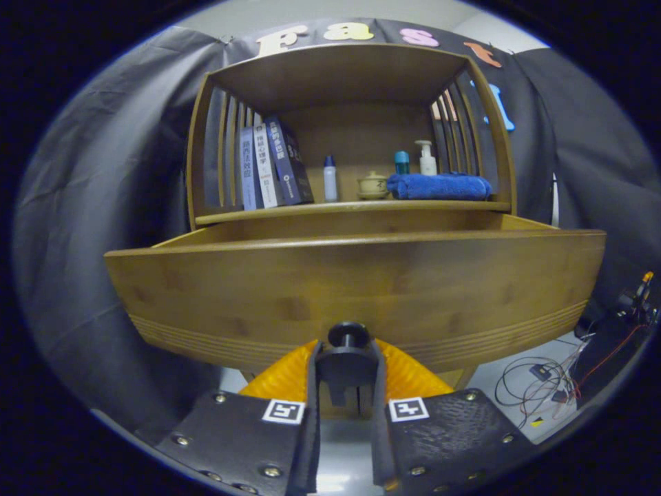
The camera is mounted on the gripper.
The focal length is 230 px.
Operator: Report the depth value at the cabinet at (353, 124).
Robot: 59 cm
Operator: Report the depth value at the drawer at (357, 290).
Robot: 13 cm
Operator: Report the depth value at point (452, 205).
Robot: 30 cm
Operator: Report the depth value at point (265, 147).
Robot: 48 cm
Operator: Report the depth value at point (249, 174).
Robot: 49 cm
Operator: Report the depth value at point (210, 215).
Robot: 34 cm
